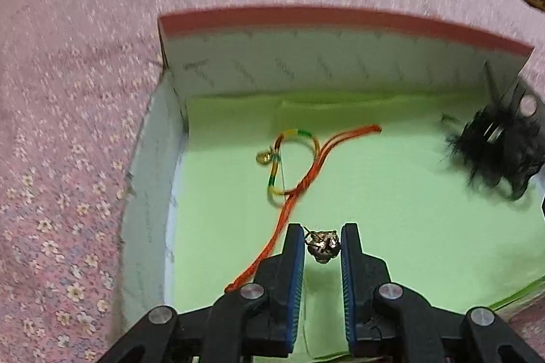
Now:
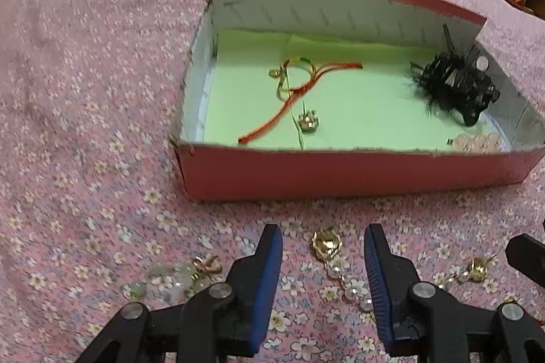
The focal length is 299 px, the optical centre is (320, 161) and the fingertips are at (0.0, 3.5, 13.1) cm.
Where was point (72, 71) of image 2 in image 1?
[23, 168]
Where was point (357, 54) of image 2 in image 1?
[374, 113]
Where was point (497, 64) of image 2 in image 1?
[544, 104]
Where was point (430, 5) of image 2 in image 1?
[465, 38]
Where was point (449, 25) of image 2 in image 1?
[491, 64]
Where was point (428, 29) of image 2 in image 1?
[464, 69]
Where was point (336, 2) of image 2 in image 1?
[340, 46]
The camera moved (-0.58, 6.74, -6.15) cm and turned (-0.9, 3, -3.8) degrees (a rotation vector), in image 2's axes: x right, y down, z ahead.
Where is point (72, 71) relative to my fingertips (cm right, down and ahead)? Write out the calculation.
Same point in image 1: (23, 168)
Lens distortion: too large to triangulate
Depth ≈ 18.7 cm
Right of the camera ≈ -22.1 cm
Down from the camera ≈ -8.0 cm
Offset = (right, down, depth) − fingertips = (-22.1, -8.0, 18.7) − (0.0, 3.5, 13.1) = (-22.1, -11.5, 5.6) cm
Between the fingers? no
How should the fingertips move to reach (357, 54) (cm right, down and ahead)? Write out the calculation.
Same point in image 1: (374, 113)
Lens distortion: too large to triangulate
Depth ≈ 27.5 cm
Right of the camera ≈ 3.6 cm
Down from the camera ≈ -10.4 cm
Offset = (right, down, depth) − fingertips = (3.6, -10.4, 27.5) − (0.0, 3.5, 13.1) = (3.6, -13.9, 14.4) cm
Between the fingers? no
